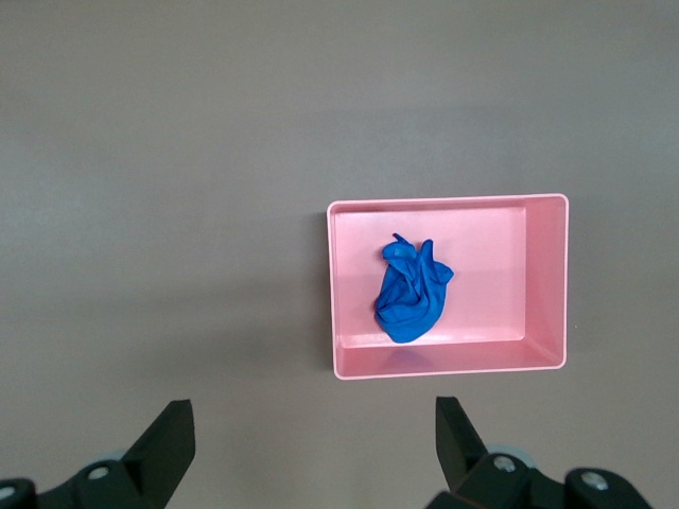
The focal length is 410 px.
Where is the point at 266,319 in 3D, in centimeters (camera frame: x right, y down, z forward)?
(-11.8, 10.0, 64.6)

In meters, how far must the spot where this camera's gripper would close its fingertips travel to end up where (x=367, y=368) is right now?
0.44

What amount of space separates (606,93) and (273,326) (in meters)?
0.63

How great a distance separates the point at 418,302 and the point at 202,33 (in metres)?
0.51

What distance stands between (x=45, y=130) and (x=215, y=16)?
0.31 metres

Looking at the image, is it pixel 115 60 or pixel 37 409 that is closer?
pixel 115 60

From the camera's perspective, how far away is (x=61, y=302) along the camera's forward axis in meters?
0.64

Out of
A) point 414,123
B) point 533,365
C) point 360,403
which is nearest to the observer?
point 533,365

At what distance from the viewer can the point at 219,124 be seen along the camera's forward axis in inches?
24.19

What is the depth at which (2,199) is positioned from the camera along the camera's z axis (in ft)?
2.03

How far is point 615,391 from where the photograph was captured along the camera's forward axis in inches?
26.43

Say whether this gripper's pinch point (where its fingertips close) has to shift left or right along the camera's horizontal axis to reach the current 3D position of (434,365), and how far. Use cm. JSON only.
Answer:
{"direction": "right", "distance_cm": 14.4}

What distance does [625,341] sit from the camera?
663 millimetres

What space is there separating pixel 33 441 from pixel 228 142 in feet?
1.89

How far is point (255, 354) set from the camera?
2.138 feet

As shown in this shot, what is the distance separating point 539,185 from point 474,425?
40.2cm

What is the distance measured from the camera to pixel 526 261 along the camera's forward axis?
0.64 meters

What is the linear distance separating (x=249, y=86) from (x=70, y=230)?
352mm

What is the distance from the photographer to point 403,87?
61.5cm

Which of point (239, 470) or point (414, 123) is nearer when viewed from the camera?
point (414, 123)

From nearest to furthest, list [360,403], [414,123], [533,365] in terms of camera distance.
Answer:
[533,365], [414,123], [360,403]

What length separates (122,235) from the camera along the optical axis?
2.059 feet

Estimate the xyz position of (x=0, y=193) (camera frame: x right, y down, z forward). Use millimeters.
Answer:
(-518, -95, 617)

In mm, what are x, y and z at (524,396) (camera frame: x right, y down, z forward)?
(299, 230, 669)

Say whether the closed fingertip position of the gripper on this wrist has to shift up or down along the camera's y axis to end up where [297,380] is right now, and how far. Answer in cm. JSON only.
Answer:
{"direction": "down", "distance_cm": 13.9}

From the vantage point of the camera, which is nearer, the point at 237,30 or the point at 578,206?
the point at 237,30

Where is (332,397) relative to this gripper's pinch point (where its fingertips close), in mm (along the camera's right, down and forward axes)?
(-4, 168, 498)
